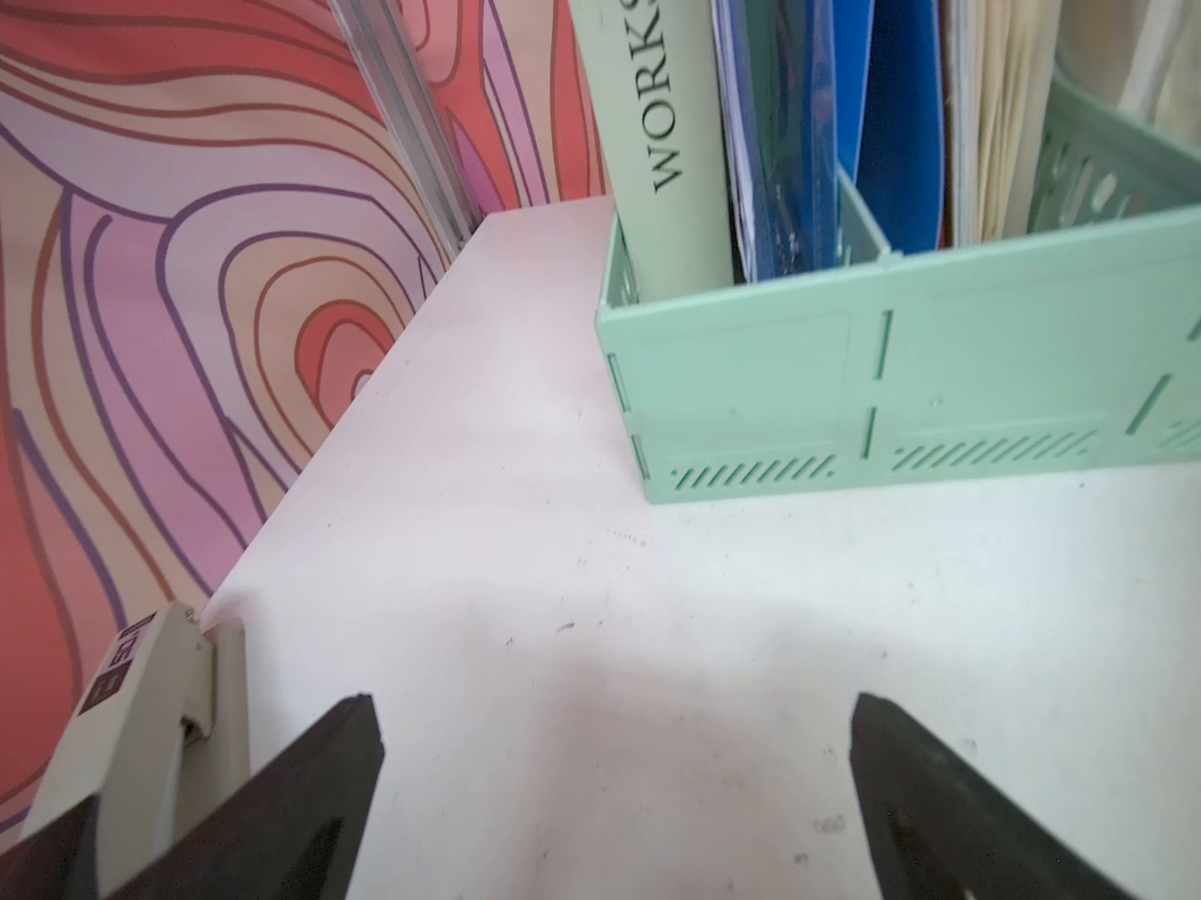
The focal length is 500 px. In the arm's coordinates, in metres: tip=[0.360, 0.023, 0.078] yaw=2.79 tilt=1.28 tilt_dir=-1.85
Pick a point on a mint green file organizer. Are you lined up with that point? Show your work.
Mint green file organizer: pixel (1125, 339)
Where the gripper would land if lowered straight down: (667, 817)
Offset right in the image: about 0.145 m
Offset up in the image: about 0.086 m
Image right, in the arm's axes = (cos(yaw), sin(yaw)) = (cos(2.79), sin(2.79)) = (-0.939, 0.344)
Image up, in the arm's axes = (-sin(yaw), cos(yaw)) = (-0.344, -0.939)
Move = offset right * image right + offset up * image up = 0.145 * (-0.939, 0.344) + 0.086 * (-0.344, -0.939) = (-0.166, -0.031) m
Target = tip + move = (0.360, 0.023) + (-0.166, -0.031) = (0.194, -0.008) m
Length of the move = sqrt((-0.166)^2 + (-0.031)^2) = 0.169 m
Lined up (within 0.02 m)? 0.169 >= 0.02, so no
